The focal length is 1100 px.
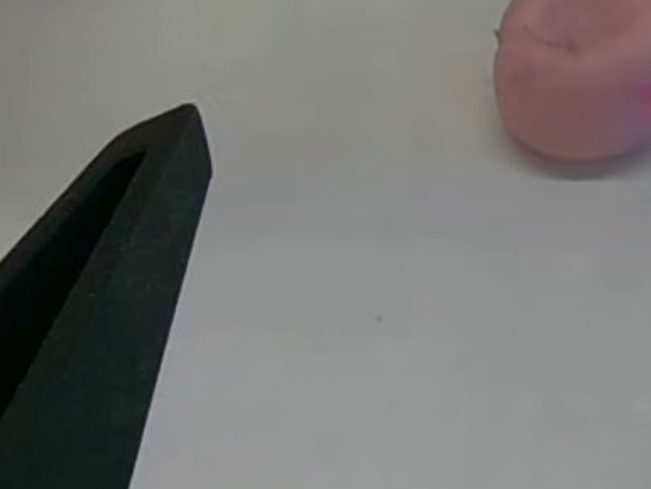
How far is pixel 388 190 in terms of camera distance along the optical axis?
33.8 cm

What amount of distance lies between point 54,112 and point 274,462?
163 millimetres

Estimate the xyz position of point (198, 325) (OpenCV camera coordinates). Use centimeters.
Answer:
(-3.3, 2.2, 31.2)

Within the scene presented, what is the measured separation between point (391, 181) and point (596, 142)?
6.5 cm

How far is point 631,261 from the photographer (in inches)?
12.01

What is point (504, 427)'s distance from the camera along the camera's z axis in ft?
0.902

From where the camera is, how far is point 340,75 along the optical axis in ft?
1.246

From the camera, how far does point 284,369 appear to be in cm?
29.8

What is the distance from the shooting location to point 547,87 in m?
0.308

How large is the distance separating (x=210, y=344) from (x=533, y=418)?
0.297ft

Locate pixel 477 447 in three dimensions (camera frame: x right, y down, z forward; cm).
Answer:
(3.9, 5.0, 27.3)

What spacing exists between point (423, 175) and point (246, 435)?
10.1cm

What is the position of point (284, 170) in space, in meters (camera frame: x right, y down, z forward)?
(-0.011, -0.024, 0.350)

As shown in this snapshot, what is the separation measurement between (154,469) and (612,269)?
13.3cm

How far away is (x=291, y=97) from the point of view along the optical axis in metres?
0.375

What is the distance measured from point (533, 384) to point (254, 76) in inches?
6.27

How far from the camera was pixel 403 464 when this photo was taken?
27.3 cm

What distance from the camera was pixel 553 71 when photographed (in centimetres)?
30.5

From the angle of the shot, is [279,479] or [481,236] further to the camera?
[481,236]
